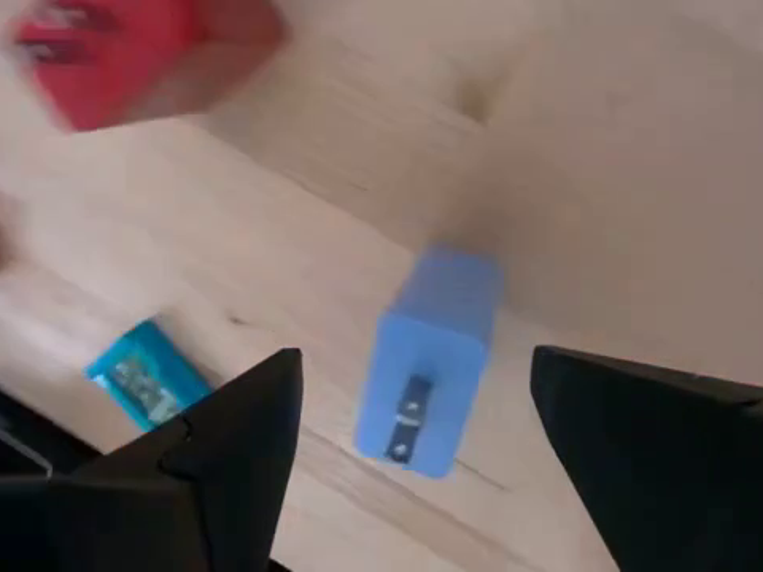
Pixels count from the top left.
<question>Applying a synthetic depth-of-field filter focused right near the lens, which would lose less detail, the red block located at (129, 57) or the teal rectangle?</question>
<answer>The red block</answer>
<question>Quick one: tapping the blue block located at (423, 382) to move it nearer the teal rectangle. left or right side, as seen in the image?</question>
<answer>Right</answer>
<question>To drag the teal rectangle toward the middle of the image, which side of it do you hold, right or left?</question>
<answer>Right</answer>
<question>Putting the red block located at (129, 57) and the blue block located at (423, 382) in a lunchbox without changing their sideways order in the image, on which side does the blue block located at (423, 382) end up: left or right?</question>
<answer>Right</answer>
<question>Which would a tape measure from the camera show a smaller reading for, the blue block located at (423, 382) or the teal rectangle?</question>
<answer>The blue block</answer>
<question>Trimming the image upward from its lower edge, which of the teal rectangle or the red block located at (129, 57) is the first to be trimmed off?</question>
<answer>The teal rectangle</answer>
